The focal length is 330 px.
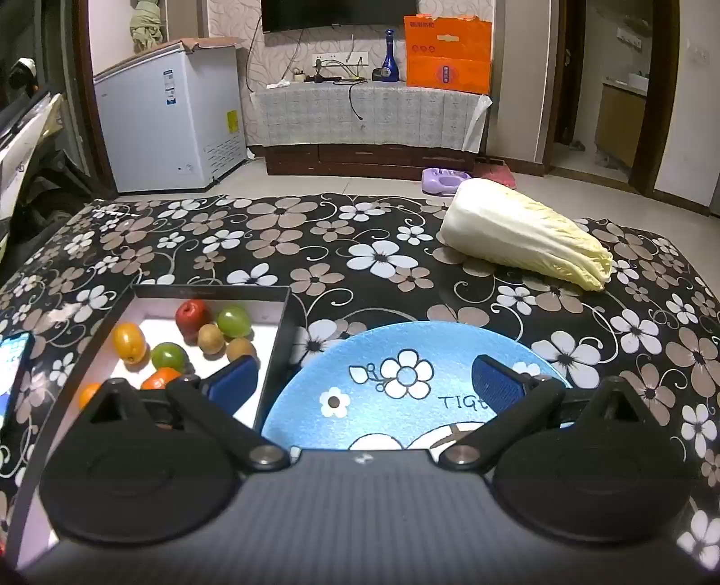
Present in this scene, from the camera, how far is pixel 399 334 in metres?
0.242

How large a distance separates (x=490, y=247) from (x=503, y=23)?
1892 mm

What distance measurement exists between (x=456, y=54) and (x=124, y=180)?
2102 millimetres

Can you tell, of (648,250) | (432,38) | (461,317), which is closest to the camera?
(461,317)

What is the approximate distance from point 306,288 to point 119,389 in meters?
0.268

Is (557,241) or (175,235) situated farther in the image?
(175,235)

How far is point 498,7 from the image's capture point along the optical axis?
132.8 centimetres

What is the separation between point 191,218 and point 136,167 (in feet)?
5.787

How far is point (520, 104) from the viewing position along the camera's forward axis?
1.680 m

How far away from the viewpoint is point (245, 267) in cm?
36.4

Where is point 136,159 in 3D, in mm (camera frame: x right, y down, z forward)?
(-1421, -732, 1625)

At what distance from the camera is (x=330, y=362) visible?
0.224 m

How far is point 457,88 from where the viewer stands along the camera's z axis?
4.588 ft

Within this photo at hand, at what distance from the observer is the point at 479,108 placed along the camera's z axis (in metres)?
1.394

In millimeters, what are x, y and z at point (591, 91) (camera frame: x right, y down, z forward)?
(2215, -1814, 2328)

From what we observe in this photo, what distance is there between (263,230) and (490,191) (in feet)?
0.942

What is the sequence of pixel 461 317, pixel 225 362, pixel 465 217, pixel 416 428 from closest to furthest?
1. pixel 416 428
2. pixel 225 362
3. pixel 461 317
4. pixel 465 217

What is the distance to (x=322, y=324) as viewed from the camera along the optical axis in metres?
0.292

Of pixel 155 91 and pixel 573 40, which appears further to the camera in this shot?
pixel 573 40

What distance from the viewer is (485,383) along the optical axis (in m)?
0.114

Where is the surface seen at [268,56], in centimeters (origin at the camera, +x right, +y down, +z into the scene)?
(-62.0, -141.6, 175.0)

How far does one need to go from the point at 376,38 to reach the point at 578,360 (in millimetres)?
2010

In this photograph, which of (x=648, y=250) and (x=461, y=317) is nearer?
(x=461, y=317)
